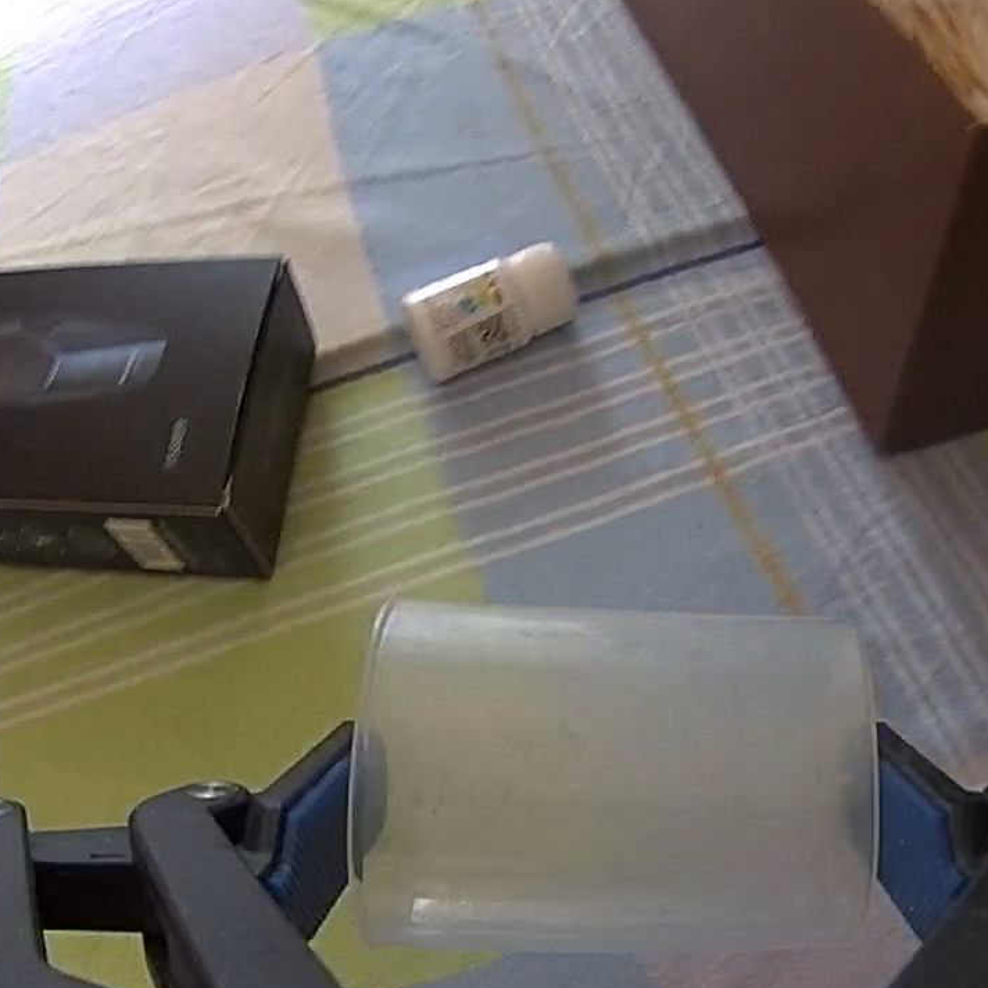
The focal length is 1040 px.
A grasp on the small white bottle requires a jaw opening of about 0.027m.
Measured along its longest side, the small white bottle is about 0.049m.
In this image, the depth of the small white bottle is roughly 0.285m.
